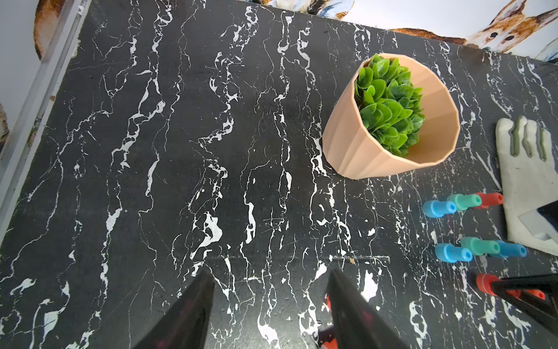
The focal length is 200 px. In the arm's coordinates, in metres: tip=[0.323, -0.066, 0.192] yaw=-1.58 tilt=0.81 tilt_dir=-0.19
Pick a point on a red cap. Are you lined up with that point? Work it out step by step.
Red cap: pixel (493, 199)
Going straight down, the gripper lands at: (248, 255)
Gap right in the picture: about 0.384 m
Gap up in the picture: about 0.076 m
Picture right, in the arm's axes = (cos(yaw), sin(yaw)) = (cos(-1.58), sin(-1.58)) = (-0.009, -1.000)
Picture up, in the arm's axes = (-sin(yaw), cos(yaw)) = (1.000, -0.009)
Move = gap right * picture right + gap up * picture up = 0.384 * (-0.009, -1.000) + 0.076 * (1.000, -0.009) = (0.073, -0.385) m
New position = tip + move = (0.323, -0.066) + (0.073, -0.385) = (0.396, -0.451) m
Length of the move = sqrt(0.073^2 + (-0.385)^2) = 0.392 m
Lined up (within 0.02 m)? 0.392 >= 0.02, so no
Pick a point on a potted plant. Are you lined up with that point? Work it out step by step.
Potted plant: pixel (359, 158)
Going straight down, the gripper lands at: (248, 255)
Gap right in the picture: about 0.121 m
Gap up in the picture: about 0.104 m
Picture right, in the arm's axes = (cos(yaw), sin(yaw)) = (cos(-1.58), sin(-1.58)) = (-0.009, -1.000)
Picture up, in the arm's axes = (-sin(yaw), cos(yaw)) = (1.000, -0.009)
Move = gap right * picture right + gap up * picture up = 0.121 * (-0.009, -1.000) + 0.104 * (1.000, -0.009) = (0.103, -0.122) m
New position = tip + move = (0.323, -0.066) + (0.103, -0.122) = (0.426, -0.188) m
Length of the move = sqrt(0.103^2 + (-0.122)^2) = 0.160 m
Lined up (within 0.02 m)? 0.160 >= 0.02, so no
